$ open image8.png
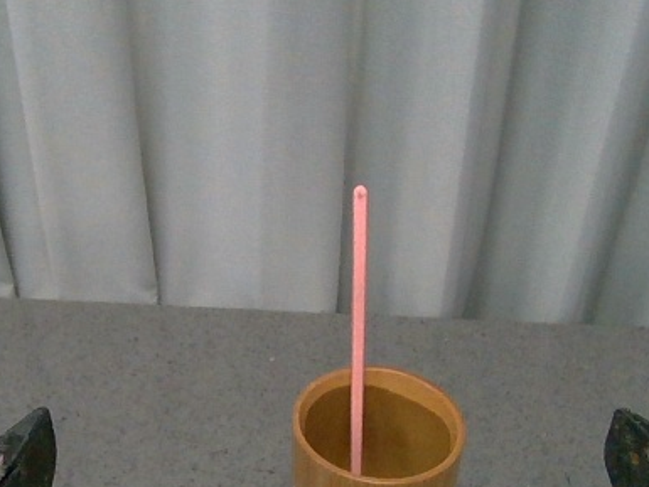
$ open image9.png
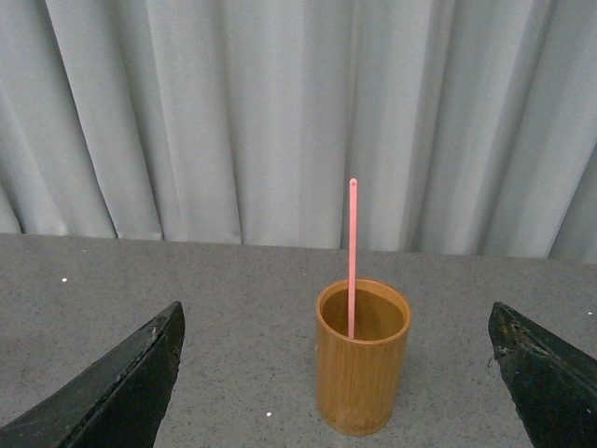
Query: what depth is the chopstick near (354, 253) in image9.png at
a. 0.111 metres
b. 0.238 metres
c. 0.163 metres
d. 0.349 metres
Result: d
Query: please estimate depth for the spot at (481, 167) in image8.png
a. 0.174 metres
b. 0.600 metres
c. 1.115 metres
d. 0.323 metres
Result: b
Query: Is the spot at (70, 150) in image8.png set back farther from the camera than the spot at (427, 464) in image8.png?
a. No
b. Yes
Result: b
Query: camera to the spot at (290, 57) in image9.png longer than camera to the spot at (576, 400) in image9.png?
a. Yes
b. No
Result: a
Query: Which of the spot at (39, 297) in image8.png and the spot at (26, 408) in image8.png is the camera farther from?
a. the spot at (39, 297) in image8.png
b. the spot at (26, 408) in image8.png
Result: a
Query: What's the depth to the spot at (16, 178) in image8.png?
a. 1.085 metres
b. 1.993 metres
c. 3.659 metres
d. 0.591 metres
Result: d
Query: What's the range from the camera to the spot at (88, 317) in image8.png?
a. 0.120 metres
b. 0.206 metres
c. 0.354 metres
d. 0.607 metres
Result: d
